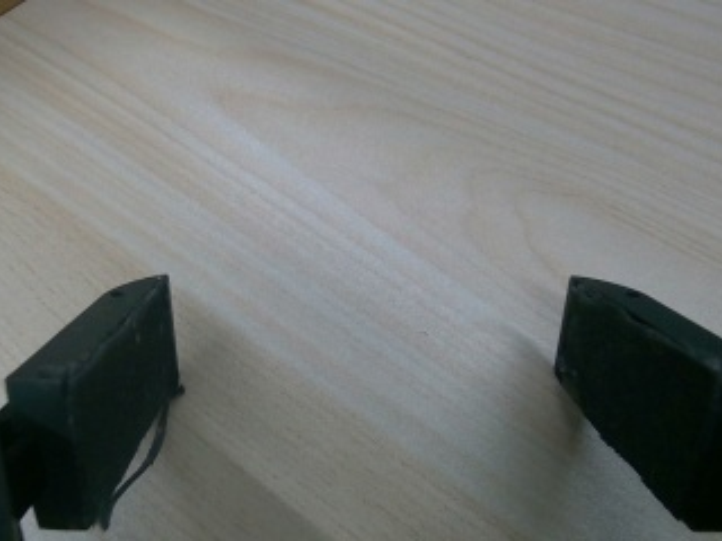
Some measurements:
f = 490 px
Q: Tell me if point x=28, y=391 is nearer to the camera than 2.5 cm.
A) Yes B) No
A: B
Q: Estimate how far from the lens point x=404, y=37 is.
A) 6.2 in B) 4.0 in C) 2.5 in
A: A
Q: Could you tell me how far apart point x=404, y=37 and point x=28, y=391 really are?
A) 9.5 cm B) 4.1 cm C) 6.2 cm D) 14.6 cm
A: D
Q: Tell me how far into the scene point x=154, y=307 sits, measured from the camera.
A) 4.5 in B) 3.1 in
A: B
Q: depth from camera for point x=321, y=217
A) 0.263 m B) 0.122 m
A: B
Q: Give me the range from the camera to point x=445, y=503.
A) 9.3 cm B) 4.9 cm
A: A
